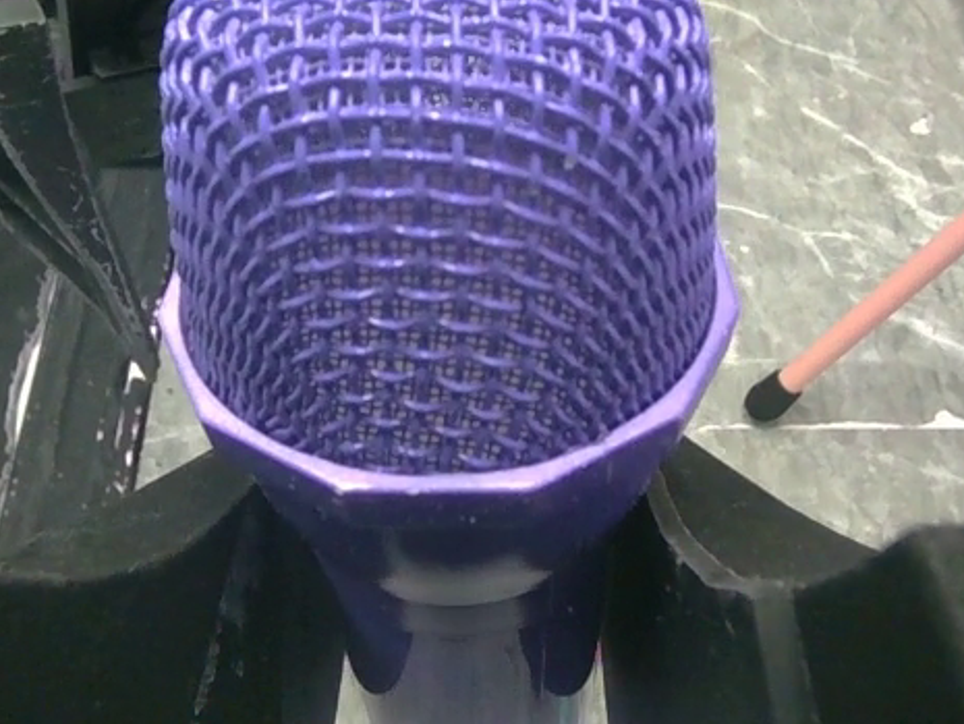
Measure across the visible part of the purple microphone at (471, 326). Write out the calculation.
Actual size ≈ 4.8 cm
Edges: (164, 326), (732, 326)
Size in pixels = 732 − 164 = 568 px
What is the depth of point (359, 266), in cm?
6.0
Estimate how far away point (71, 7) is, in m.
0.248
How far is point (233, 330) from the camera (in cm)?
6.7
